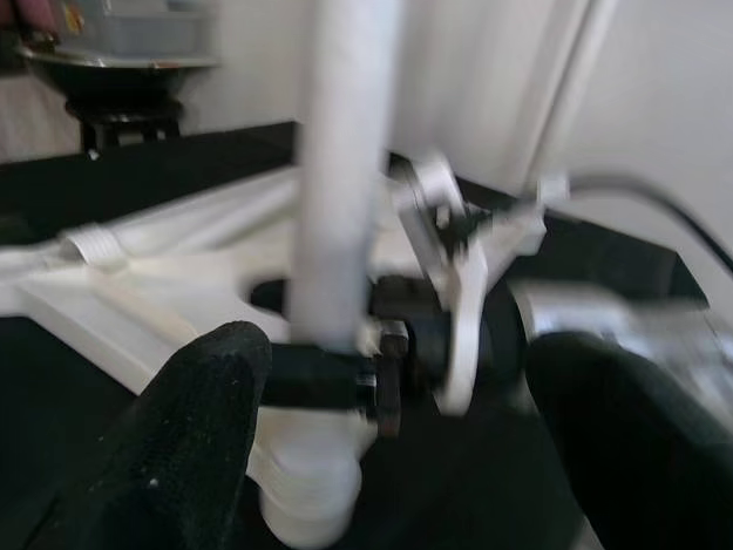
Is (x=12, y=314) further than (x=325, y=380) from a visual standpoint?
Yes

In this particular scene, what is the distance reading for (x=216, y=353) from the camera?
79 millimetres

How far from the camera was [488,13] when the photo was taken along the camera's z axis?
30.26 inches

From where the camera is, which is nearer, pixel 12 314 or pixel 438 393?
pixel 438 393

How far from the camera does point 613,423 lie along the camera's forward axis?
0.073 m

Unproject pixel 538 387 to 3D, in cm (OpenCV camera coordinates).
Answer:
(3.5, 2.3, 9.6)

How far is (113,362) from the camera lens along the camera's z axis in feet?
1.173

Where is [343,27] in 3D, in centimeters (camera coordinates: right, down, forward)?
(-0.9, -9.3, 17.7)

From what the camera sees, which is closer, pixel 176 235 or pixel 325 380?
pixel 325 380

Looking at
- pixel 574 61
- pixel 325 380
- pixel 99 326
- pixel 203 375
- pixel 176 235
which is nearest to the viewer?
pixel 203 375

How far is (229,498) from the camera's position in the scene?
2.93 inches

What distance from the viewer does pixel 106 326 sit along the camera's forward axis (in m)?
0.377

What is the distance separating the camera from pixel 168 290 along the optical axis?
0.426 meters

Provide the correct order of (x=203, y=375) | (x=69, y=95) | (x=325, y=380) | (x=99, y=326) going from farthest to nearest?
(x=69, y=95) → (x=99, y=326) → (x=325, y=380) → (x=203, y=375)

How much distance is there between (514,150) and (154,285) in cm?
62.3

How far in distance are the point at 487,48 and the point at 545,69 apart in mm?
108

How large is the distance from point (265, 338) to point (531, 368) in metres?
0.058

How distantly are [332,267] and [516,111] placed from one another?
2.257 feet

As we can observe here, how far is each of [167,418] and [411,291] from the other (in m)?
0.171

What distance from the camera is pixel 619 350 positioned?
0.078m

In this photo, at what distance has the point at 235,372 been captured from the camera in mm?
80

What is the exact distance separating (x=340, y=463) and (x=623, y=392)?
0.725ft

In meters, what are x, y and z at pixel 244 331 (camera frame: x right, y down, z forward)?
(-0.025, 0.012, 0.097)
